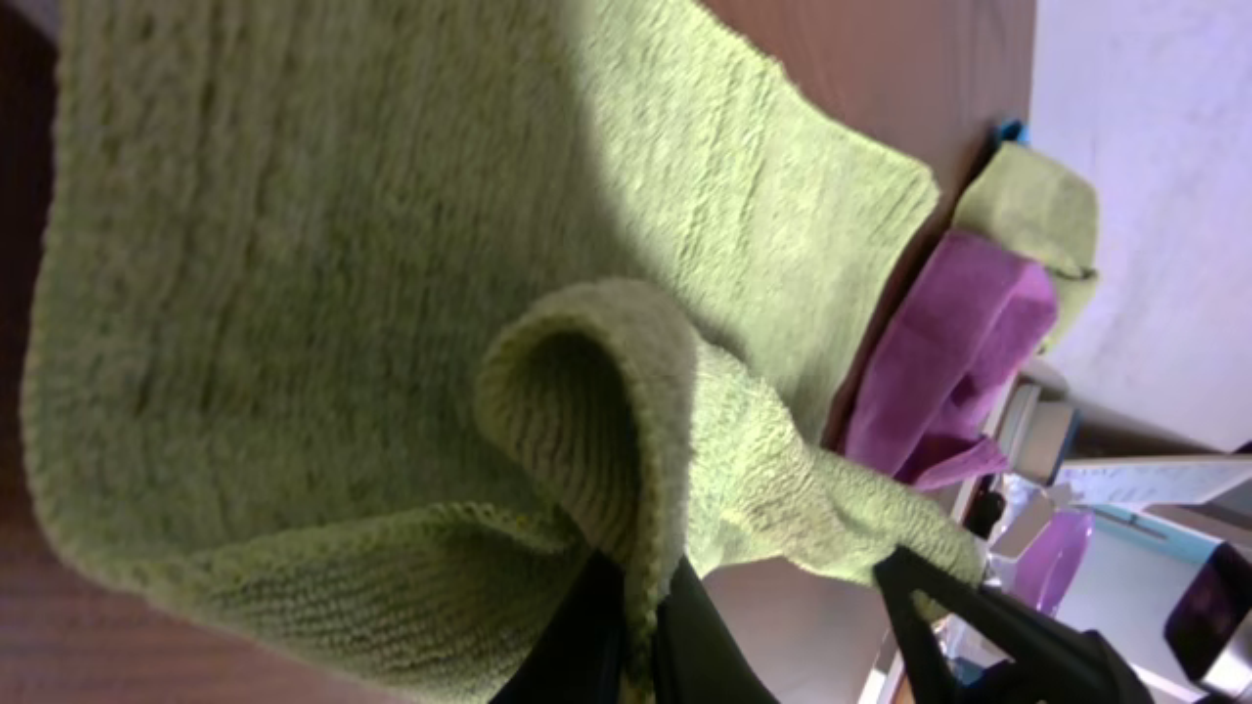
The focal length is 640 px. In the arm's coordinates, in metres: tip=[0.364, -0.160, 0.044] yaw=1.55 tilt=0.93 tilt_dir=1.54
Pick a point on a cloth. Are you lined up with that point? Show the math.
Cloth: at (971, 321)
Spot straight below the gripper: (429, 462)
Offset right in the image ≈ 0.323 m
Offset up in the image ≈ -0.068 m, ignoring height (the point only appears above the landing spot because of the viewpoint)
Image right, in the arm's axes = (cos(yaw), sin(yaw)) = (cos(1.55), sin(1.55)) = (0.021, 1.000)
Image up, in the arm's axes = (-sin(yaw), cos(yaw)) = (-1.000, 0.021)
Move = offset right * image right + offset up * image up = 0.323 * (0.021, 1.000) + (-0.068) * (-1.000, 0.021) = (0.075, 0.322) m
New position = tip + move = (0.364, -0.160) + (0.075, 0.322) = (0.439, 0.162) m
Length of the move = sqrt(0.075^2 + 0.322^2) = 0.331 m
Lined up (within 0.02 m)? 0.331 >= 0.02, so no
